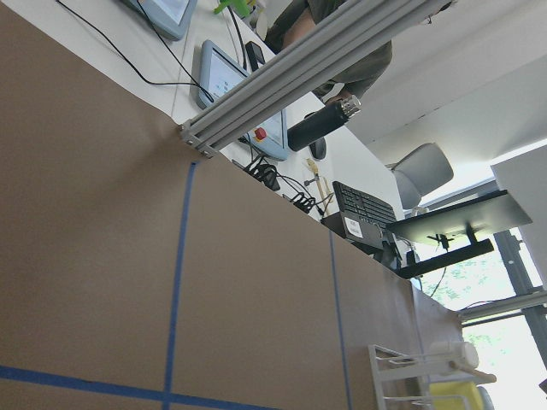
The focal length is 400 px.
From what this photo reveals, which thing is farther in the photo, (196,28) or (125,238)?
(196,28)

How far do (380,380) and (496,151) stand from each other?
2.115 meters

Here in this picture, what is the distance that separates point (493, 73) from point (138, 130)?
215.2 centimetres

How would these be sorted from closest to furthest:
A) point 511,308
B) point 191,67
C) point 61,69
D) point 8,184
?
point 8,184 → point 61,69 → point 191,67 → point 511,308

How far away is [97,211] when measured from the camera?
1.541ft

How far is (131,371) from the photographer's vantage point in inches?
17.24

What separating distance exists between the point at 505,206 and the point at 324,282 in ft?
1.679

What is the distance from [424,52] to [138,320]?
2471mm

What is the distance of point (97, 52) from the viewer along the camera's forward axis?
695 millimetres

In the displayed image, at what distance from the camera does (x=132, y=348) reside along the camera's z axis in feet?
1.475

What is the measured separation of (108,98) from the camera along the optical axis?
0.539m

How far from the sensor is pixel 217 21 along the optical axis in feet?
3.600

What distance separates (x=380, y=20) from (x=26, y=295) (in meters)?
0.477

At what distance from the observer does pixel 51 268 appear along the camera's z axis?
0.403 metres

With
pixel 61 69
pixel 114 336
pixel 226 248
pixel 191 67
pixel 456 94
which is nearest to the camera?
pixel 114 336

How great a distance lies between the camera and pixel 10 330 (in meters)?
0.355

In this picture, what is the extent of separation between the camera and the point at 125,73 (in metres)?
0.735

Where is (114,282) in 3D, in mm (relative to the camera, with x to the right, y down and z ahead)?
(-184, 86, 457)

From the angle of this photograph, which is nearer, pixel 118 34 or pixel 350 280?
pixel 118 34

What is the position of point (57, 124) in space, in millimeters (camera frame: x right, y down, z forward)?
(-252, -97, 462)

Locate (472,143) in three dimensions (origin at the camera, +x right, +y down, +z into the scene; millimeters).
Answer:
(1226, -393, 2456)

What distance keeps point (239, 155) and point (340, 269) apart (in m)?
0.375
